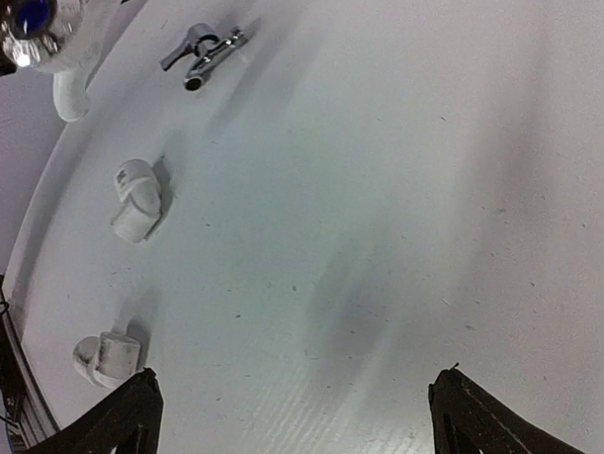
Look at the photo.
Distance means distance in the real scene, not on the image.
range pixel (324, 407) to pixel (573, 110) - 22.8 centimetres
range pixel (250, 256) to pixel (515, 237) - 16.0 centimetres
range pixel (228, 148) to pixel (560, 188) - 23.2 centimetres
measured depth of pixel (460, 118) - 18.5 centimetres
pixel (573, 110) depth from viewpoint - 15.2 centimetres
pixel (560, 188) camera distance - 14.8 centimetres
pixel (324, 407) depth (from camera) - 17.2 centimetres
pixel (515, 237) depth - 15.4 centimetres
